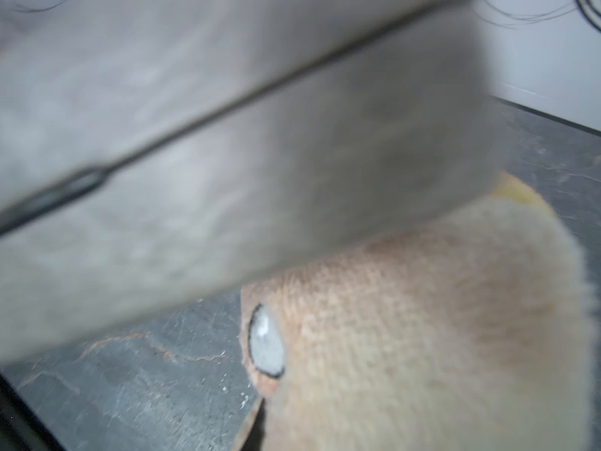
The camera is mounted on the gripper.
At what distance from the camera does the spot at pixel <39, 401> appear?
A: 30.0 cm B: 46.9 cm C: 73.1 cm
A
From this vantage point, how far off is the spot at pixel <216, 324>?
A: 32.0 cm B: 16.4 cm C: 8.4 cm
A
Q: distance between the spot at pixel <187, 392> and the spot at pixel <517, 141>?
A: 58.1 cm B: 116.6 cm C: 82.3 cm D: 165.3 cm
A
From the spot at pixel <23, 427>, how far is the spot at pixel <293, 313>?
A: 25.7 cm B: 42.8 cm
B
